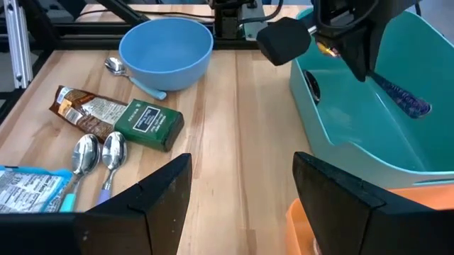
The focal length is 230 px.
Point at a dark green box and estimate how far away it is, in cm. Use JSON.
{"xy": [150, 124], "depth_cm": 32.7}
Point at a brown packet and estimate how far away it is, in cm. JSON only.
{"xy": [90, 110], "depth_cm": 35.5}
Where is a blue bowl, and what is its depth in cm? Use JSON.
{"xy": [166, 45], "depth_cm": 42.8}
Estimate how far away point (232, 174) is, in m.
0.314
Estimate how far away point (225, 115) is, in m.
0.374
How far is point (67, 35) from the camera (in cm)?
48.5
